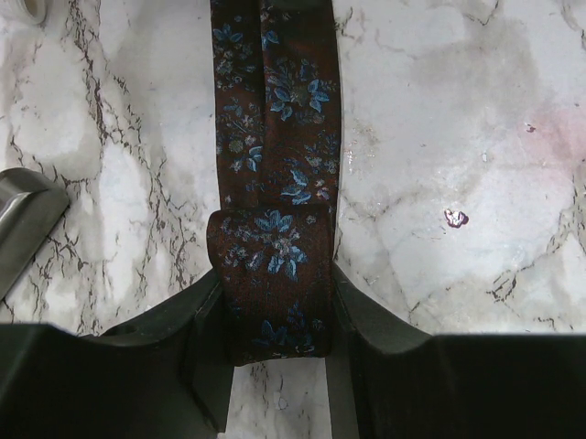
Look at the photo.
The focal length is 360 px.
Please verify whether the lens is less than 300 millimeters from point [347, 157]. Yes
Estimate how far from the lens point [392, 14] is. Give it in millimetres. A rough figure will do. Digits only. 164
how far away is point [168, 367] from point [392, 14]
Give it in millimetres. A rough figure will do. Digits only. 173
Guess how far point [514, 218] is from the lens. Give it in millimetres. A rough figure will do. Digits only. 147
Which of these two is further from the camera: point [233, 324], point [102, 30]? point [102, 30]
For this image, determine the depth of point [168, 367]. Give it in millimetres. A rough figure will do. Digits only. 63
